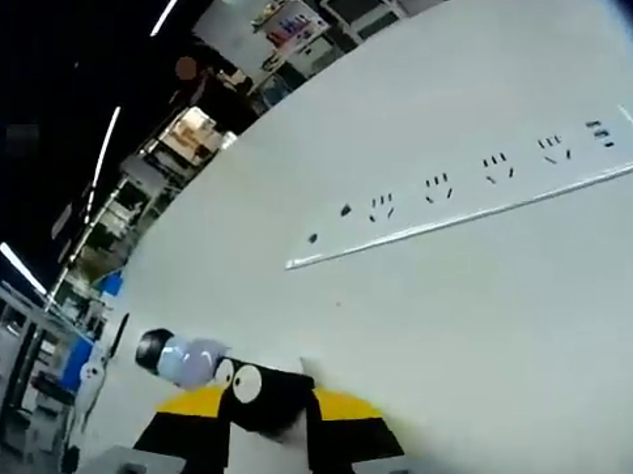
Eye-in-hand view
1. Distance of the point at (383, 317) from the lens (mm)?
138 millimetres
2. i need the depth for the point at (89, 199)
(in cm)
430.3 centimetres
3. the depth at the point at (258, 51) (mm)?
3665 millimetres
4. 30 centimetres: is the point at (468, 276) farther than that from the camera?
No
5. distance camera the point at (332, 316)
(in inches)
6.4 inches
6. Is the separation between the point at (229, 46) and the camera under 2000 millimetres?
No
